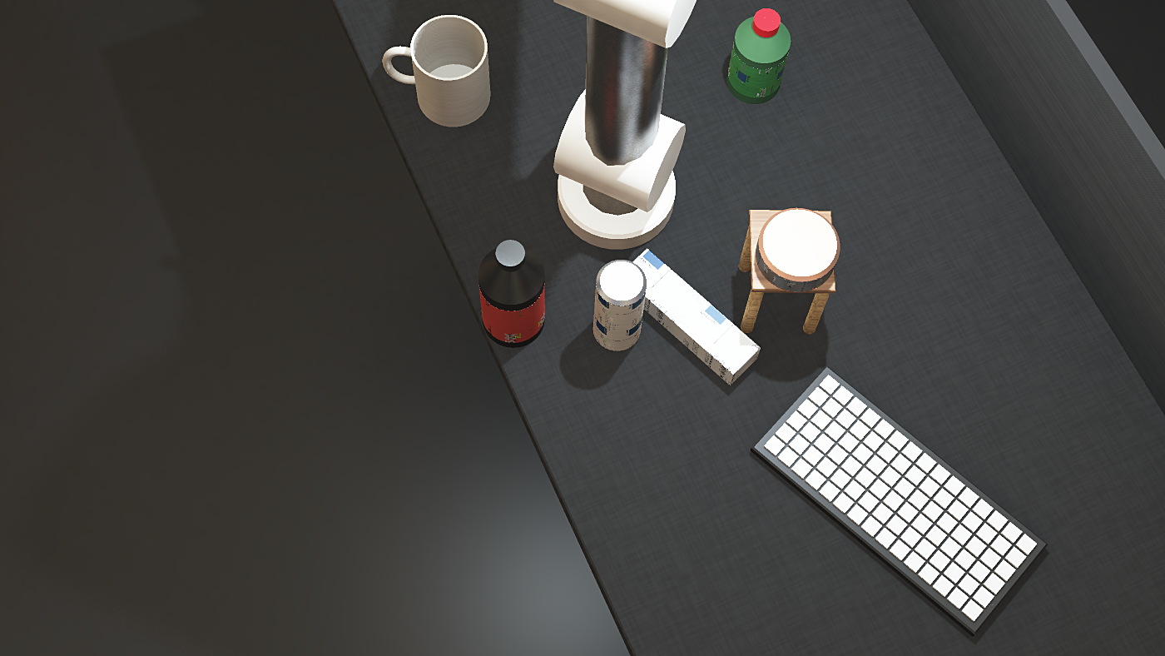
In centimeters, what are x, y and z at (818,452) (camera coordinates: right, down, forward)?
(25.4, 13.4, 171.5)

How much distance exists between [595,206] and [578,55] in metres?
0.227

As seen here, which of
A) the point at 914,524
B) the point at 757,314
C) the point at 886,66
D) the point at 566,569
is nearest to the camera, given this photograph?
the point at 914,524

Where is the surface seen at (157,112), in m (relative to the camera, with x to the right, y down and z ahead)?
(-0.707, -0.358, 2.655)

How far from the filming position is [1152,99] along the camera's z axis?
2702 mm

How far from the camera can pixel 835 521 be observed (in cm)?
169.9

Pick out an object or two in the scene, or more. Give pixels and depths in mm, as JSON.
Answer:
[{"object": "bottle", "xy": [512, 295], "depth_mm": 1657}]

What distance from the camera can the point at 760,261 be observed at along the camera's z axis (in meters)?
1.662

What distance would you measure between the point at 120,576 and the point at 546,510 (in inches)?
25.03

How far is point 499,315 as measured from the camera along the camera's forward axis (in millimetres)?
1694

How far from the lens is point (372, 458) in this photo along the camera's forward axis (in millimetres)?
2429

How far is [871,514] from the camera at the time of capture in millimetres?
1692

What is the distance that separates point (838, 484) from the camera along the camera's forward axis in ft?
5.582

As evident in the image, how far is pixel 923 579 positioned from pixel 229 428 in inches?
46.94

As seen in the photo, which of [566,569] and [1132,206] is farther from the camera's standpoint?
[566,569]

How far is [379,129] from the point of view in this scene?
265.1 centimetres

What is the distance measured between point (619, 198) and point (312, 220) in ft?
3.202

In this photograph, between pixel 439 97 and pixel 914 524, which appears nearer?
pixel 914 524
